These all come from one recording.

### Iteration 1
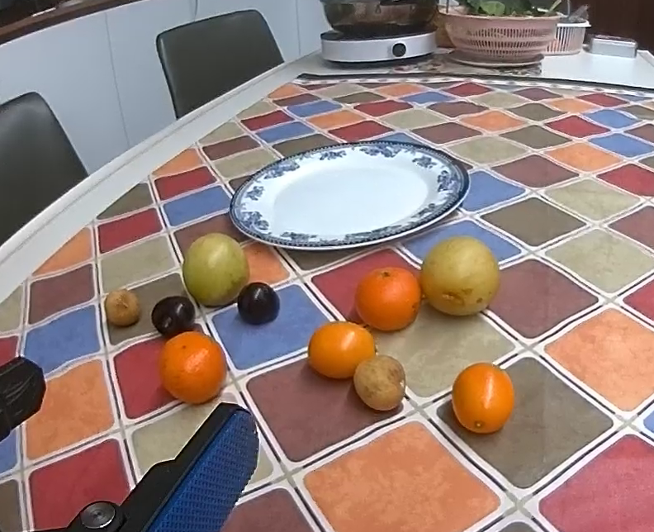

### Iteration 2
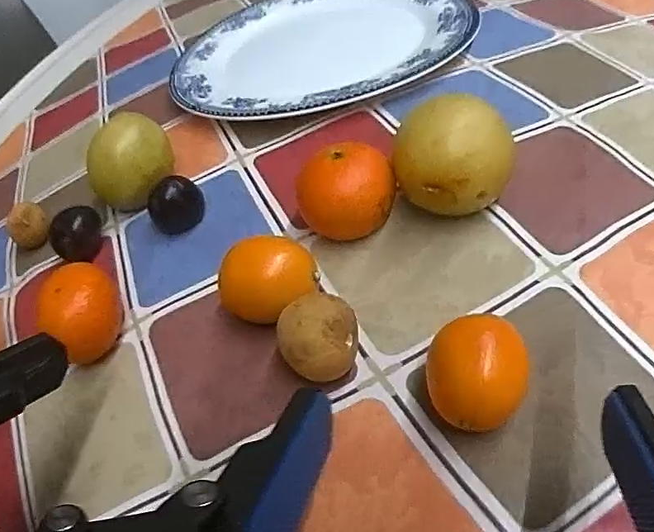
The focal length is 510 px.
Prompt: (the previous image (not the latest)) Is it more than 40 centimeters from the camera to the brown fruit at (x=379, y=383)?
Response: no

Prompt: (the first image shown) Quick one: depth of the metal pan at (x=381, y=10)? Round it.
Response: 89 centimeters

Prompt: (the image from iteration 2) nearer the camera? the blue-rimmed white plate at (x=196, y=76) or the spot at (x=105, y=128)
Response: the spot at (x=105, y=128)

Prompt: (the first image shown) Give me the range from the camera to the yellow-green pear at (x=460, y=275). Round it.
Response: 28 centimeters

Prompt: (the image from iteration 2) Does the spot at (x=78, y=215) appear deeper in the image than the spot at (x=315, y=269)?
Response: yes

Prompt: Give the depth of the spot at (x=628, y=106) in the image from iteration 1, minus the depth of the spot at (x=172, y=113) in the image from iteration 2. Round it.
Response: 32 centimeters

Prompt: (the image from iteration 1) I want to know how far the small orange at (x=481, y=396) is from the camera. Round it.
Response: 22 centimeters

